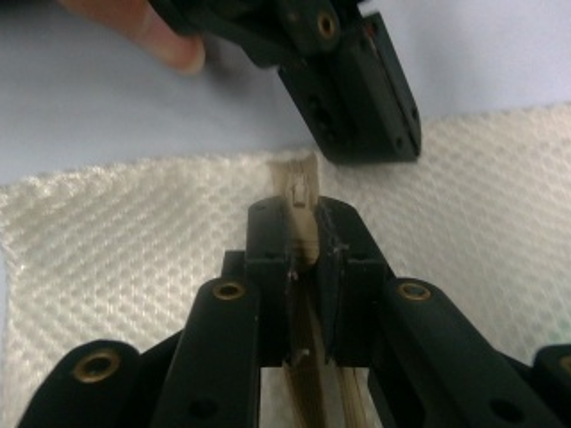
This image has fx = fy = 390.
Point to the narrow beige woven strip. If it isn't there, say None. x=297, y=191
